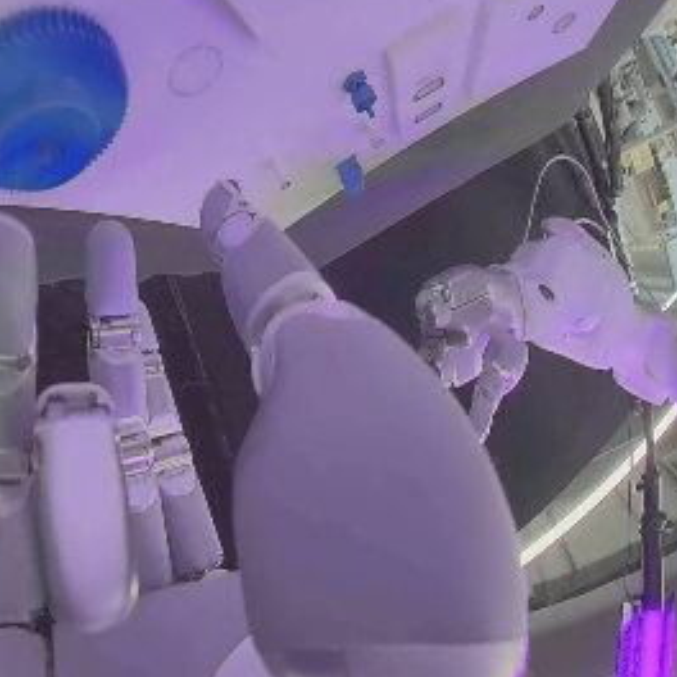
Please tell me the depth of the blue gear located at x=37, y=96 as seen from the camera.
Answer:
6.1 centimeters
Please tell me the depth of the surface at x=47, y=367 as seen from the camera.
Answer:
49.1 centimeters
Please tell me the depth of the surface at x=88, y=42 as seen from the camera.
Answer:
6.6 centimeters
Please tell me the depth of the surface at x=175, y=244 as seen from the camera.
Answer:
25.8 centimeters
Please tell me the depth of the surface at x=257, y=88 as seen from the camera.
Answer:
14.8 centimeters
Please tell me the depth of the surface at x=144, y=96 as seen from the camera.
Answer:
10.9 centimeters
